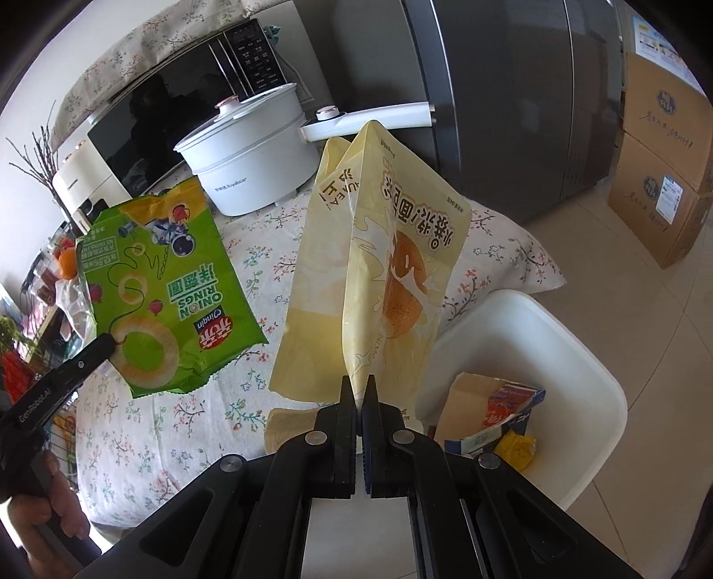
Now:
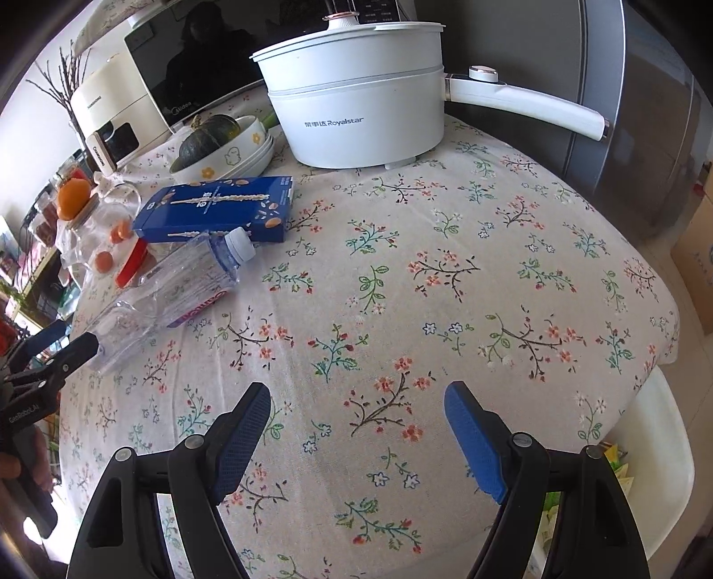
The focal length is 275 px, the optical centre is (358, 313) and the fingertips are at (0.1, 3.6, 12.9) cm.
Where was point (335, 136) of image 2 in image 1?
[235, 193]
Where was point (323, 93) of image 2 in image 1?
[219, 168]
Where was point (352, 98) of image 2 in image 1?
[237, 166]
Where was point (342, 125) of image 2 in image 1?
[235, 185]
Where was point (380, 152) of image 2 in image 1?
[267, 195]
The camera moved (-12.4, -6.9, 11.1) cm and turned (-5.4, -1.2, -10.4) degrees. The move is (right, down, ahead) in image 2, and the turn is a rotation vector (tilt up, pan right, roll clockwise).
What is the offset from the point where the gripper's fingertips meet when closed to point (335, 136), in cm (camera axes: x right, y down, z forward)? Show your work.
In image 1: (235, 193)
Lens distortion: too large to triangulate
Depth by eye ≈ 24.8 cm
Right of the camera ≈ -2.5 cm
Down from the camera ≈ -18.8 cm
From the fingertips = (right, down, depth) − fingertips = (-2.5, -18.8, 24.8) − (0.1, 3.6, 12.9) = (-2.6, -22.4, 11.9) cm
Would closing now pinch that exact spot? no
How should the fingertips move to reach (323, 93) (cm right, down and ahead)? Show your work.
In image 1: (219, 168)
Lens distortion: too large to triangulate
Depth by eye ≈ 20.2 cm
Right of the camera ≈ -3.4 cm
Down from the camera ≈ -21.5 cm
From the fingertips = (right, down, depth) − fingertips = (-3.4, -21.5, 20.2) − (0.1, 3.6, 12.9) = (-3.5, -25.1, 7.3) cm
Would closing now pinch that exact spot? no
